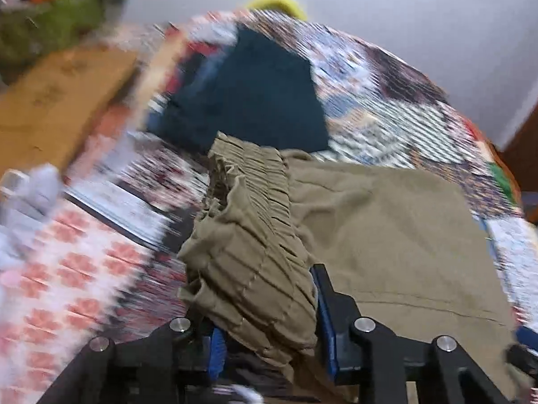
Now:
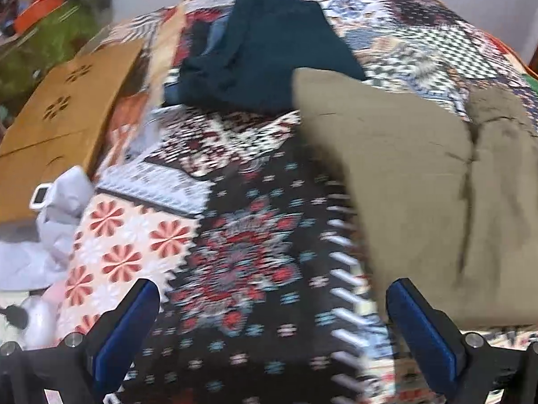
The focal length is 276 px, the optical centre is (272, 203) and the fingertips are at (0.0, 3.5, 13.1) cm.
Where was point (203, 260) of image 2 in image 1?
[148, 288]
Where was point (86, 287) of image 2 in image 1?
[40, 283]
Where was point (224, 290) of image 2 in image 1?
[159, 318]
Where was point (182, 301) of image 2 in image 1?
[123, 317]
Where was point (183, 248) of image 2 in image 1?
[131, 271]
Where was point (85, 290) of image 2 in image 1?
[39, 285]
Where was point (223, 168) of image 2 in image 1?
[179, 207]
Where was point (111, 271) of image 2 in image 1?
[65, 275]
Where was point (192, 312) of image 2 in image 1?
[130, 329]
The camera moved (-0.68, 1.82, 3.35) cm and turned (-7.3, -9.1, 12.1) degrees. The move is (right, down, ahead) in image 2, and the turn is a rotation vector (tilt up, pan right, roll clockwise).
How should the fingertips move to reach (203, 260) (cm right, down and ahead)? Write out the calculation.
Same point in image 1: (148, 288)
Lens distortion: too large to triangulate
Estimated depth ≈ 20.5 cm
Right of the camera ≈ -5.3 cm
Down from the camera ≈ 4.4 cm
Offset = (right, down, depth) - fingertips = (-5.3, 4.4, 20.5) - (0.0, 3.5, 13.1) = (-5.3, 0.9, 7.4) cm
Would the fingertips close on that exact spot? no
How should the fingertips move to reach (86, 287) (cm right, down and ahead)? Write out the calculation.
Same point in image 1: (40, 283)
Lens distortion: too large to triangulate
Estimated depth ≈ 20.3 cm
Right of the camera ≈ -17.2 cm
Down from the camera ≈ 7.7 cm
Offset = (right, down, depth) - fingertips = (-17.2, 7.7, 20.3) - (0.0, 3.5, 13.1) = (-17.2, 4.2, 7.2) cm
Would the fingertips close on that exact spot? no
